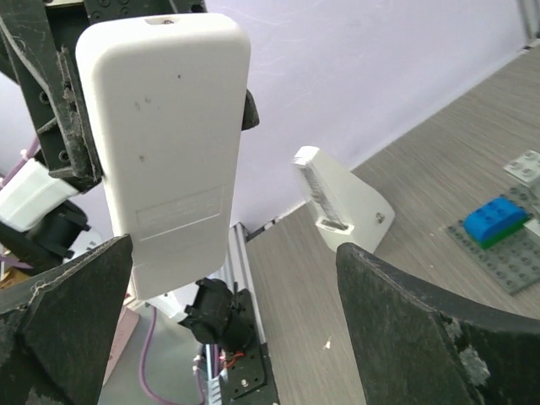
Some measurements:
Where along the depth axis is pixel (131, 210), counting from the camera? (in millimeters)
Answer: It's 136 millimeters away.
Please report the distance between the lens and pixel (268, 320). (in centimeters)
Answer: It's 64.8 centimeters away.
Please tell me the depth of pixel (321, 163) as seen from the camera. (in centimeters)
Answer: 54.1 centimeters.
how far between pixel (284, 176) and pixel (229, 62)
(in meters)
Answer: Roughly 0.737 meters in a straight line.
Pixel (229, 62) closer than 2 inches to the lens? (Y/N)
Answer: N
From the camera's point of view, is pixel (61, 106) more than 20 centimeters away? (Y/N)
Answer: N
